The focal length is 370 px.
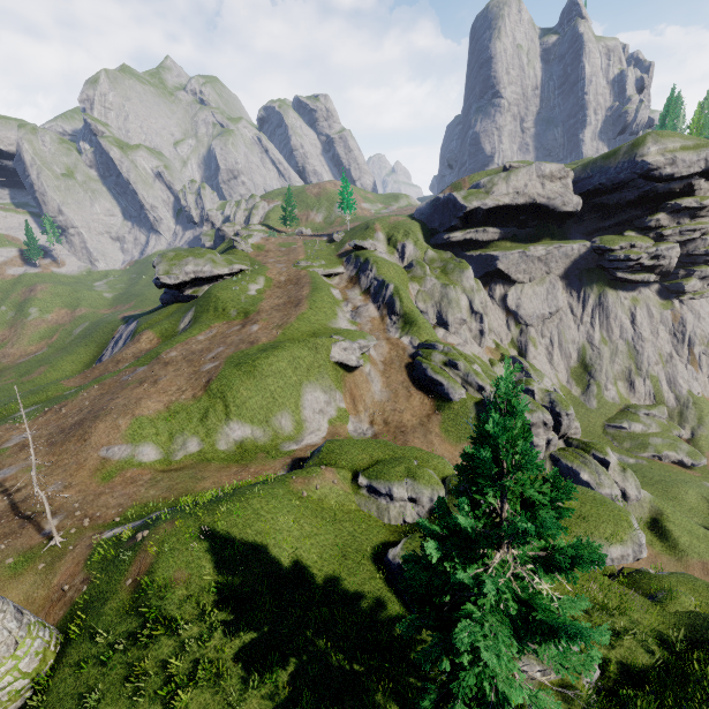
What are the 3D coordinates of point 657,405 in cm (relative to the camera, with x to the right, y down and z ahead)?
(4607, 769, 5612)

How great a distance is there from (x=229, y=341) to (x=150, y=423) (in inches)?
461

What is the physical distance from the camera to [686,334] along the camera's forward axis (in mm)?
60301

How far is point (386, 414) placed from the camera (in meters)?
36.0

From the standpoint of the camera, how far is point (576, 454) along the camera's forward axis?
30959 mm

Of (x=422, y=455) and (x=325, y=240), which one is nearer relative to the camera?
(x=422, y=455)

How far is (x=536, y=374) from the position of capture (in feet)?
176

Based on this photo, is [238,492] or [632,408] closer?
[238,492]

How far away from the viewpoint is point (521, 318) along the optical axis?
61834 mm

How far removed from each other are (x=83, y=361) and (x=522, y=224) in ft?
255

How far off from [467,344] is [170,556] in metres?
46.4

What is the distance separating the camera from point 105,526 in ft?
69.6

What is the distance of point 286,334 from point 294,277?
17115 mm

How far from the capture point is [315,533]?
19297 mm

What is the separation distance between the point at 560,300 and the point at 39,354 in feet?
298

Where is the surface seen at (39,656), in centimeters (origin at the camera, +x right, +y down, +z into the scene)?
(-1206, 1156, 1423)

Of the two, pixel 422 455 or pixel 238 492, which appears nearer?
pixel 238 492

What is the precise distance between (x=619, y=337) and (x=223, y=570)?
2677 inches

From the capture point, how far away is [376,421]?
35.6m

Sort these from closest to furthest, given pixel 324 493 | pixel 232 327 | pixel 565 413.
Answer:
pixel 324 493
pixel 565 413
pixel 232 327

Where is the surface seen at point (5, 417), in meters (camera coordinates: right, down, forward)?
(-33.55, 6.07, 35.49)

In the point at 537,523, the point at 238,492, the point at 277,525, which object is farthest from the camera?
the point at 238,492

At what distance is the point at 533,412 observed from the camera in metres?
31.4
